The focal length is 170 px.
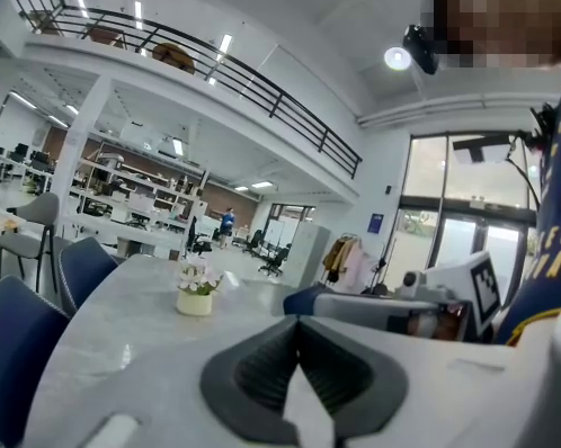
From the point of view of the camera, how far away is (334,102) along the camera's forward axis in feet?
11.911

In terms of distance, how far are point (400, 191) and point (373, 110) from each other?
104.93 inches

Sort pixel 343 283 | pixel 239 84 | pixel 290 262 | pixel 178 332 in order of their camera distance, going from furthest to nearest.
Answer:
1. pixel 290 262
2. pixel 343 283
3. pixel 239 84
4. pixel 178 332

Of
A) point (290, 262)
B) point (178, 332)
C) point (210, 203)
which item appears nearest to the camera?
point (178, 332)

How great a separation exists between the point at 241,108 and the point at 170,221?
202.2 cm

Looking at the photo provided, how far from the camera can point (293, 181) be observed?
442.2cm

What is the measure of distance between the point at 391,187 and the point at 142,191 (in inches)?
181.95

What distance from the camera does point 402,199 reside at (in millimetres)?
3255

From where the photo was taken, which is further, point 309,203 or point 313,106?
point 309,203

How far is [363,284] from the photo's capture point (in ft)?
10.098

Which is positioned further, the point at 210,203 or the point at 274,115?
the point at 210,203

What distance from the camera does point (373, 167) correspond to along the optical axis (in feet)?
12.748

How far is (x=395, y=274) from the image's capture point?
2.977 metres

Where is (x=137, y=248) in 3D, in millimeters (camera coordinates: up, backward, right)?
(-338, -2171, -2175)

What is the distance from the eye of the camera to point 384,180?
3543 mm

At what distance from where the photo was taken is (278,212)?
5.799 metres

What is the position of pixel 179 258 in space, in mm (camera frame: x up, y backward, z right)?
(-522, -2439, -1588)

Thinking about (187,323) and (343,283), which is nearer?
(187,323)

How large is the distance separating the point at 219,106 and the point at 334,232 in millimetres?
3701

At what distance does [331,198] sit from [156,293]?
14.887 feet

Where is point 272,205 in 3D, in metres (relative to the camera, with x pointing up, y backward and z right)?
(0.659, -5.966, -0.297)

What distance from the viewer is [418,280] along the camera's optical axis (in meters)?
0.152

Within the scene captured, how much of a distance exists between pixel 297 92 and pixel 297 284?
4.475m
